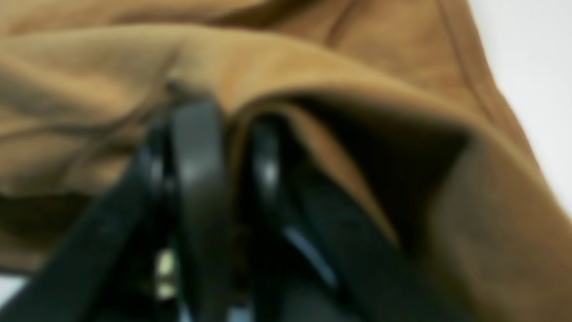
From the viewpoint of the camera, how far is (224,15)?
0.670 ft

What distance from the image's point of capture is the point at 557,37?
0.651 feet

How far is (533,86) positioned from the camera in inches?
7.66

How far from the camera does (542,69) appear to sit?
196mm

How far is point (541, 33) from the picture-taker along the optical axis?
200 millimetres

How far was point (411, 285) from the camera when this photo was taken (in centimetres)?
7.3
